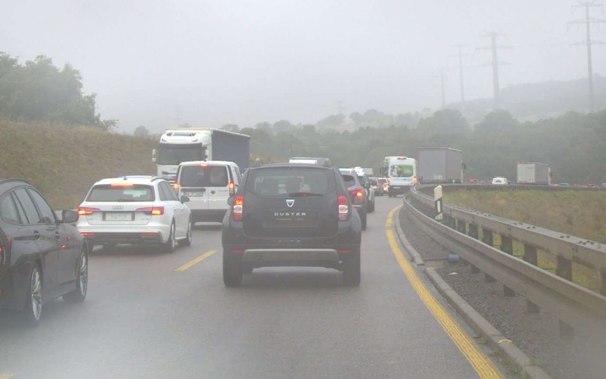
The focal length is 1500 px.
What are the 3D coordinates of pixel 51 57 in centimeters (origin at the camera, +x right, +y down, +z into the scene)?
(-216, -112, 1289)

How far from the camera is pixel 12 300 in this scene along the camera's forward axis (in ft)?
42.2

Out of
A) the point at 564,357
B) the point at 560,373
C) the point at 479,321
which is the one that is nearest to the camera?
the point at 560,373

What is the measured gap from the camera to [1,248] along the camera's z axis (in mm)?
12782

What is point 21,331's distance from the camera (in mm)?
12851

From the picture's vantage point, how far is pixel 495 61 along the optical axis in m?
24.3

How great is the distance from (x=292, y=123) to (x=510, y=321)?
5.19 meters

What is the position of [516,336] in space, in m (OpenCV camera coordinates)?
(1.85, 1.27, 12.96)

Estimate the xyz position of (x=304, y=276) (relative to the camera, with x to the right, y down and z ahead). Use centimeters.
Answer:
(1, 108, 1861)

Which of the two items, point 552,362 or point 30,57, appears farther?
point 30,57

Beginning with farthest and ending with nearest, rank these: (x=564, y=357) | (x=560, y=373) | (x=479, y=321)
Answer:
(x=479, y=321), (x=564, y=357), (x=560, y=373)

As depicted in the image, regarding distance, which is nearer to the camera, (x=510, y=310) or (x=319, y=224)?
(x=510, y=310)

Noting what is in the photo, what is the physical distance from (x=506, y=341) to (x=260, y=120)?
6818mm

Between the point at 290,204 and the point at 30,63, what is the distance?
629cm

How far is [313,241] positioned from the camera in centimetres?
1837

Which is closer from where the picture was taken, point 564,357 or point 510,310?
point 564,357

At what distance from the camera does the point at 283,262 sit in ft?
61.1

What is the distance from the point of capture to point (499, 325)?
13.9 metres

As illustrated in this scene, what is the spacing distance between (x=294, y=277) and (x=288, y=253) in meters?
0.30

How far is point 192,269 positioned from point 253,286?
4292mm

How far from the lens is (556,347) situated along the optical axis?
11859mm

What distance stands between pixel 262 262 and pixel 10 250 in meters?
6.11

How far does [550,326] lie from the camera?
13408mm
